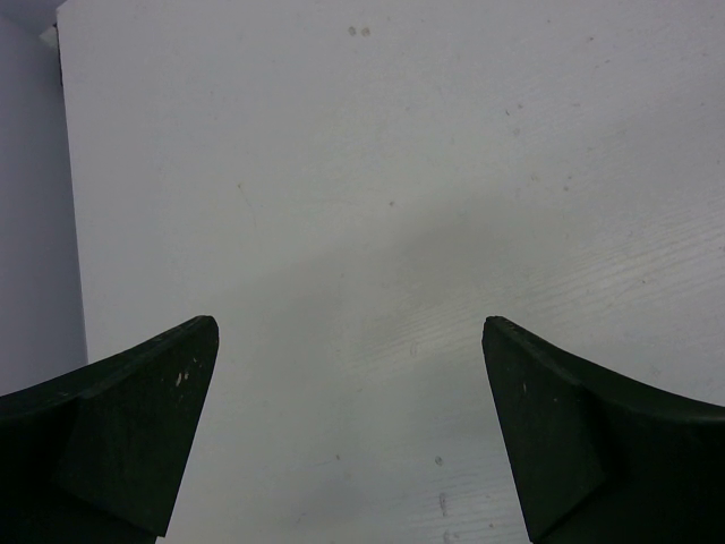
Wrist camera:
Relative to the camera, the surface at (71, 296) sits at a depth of 41.0 cm.
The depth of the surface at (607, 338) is 22.1 cm.
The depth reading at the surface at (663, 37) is 23.4 cm.
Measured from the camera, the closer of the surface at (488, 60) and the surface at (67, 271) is the surface at (488, 60).
